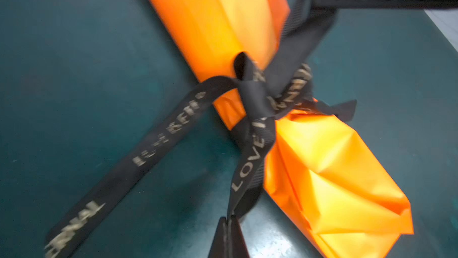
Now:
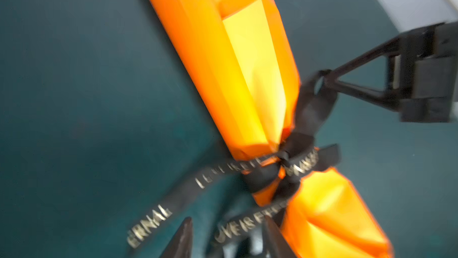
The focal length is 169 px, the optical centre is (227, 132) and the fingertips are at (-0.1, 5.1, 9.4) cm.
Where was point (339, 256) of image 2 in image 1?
[351, 212]
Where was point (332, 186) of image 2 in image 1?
[336, 137]
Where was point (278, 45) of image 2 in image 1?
out of view
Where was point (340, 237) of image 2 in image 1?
[353, 191]
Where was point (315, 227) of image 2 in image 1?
[322, 179]
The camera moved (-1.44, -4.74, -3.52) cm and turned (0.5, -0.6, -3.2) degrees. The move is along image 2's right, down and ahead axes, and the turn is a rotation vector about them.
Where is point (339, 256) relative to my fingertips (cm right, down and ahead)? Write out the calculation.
Same point in image 1: (351, 212)
Lens distortion: small, but non-square pixels can throw off triangulation
Depth by eye ≈ 16.0 cm
Right of the camera ≈ 10.6 cm
Down from the camera ≈ 11.0 cm
From the fingertips = (right, down, depth) - fingertips = (10.6, 11.0, 16.0) - (-0.1, 5.1, 9.4) = (10.7, 5.9, 6.6) cm
Between the fingers? no
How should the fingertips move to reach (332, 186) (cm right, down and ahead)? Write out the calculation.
Same point in image 1: (336, 137)
Lens distortion: small, but non-square pixels can throw off triangulation
Depth by eye ≈ 19.7 cm
Right of the camera ≈ 12.3 cm
Down from the camera ≈ 5.8 cm
From the fingertips = (right, down, depth) - fingertips = (12.3, 5.8, 19.7) - (-0.1, 5.1, 9.4) = (12.4, 0.7, 10.3) cm
Between the fingers? no
